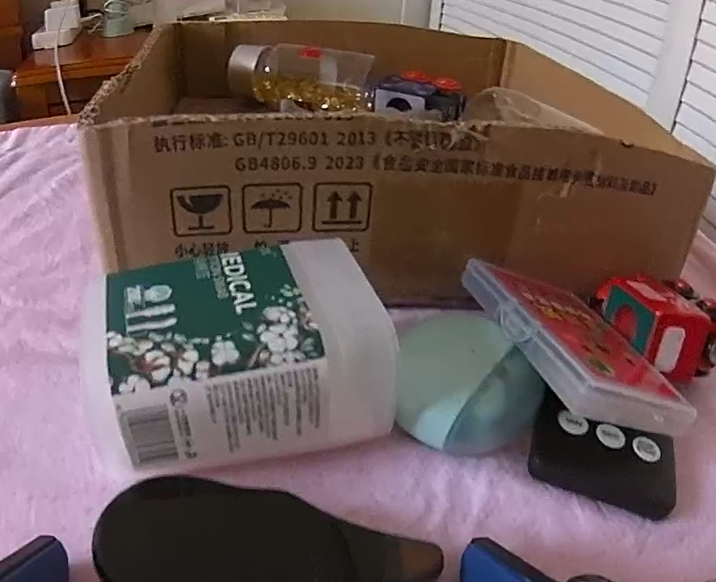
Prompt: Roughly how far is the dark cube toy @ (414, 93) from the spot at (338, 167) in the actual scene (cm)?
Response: About 18.4 cm.

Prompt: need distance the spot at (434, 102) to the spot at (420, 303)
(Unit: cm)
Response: About 17.7 cm.

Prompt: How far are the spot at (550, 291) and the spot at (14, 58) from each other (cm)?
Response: About 101.7 cm.

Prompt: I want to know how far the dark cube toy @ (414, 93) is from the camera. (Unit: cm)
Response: About 35.7 cm.

